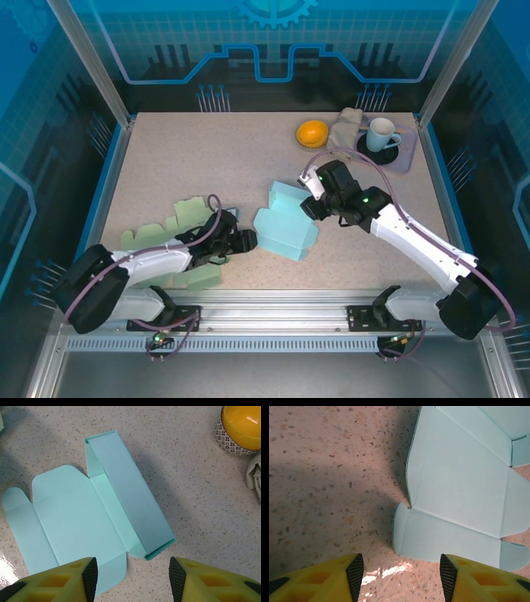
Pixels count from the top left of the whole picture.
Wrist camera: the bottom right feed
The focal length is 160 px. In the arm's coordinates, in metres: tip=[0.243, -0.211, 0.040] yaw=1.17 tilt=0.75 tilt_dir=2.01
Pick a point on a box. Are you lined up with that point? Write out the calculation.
Box: pixel (461, 487)
Where the gripper would land if it went straight down: (379, 551)
Gap right in the picture ≈ 0.090 m
Gap up in the picture ≈ 0.056 m
Picture right, in the arm's axes = (cos(yaw), sin(yaw)) = (cos(1.17), sin(1.17)) = (0.390, 0.921)
Picture up, in the arm's axes = (-sin(yaw), cos(yaw)) = (-0.921, 0.390)
Move = gap right × picture right + gap up × picture up = 0.090 × (0.390, 0.921) + 0.056 × (-0.921, 0.390) = (-0.016, 0.105) m
Target = tip + move = (0.243, -0.211) + (-0.016, 0.105) = (0.227, -0.106) m
Length of the move = √((-0.016)² + 0.105²) = 0.106 m
Lined up (within 0.02 m)? 0.106 ≥ 0.02, so no
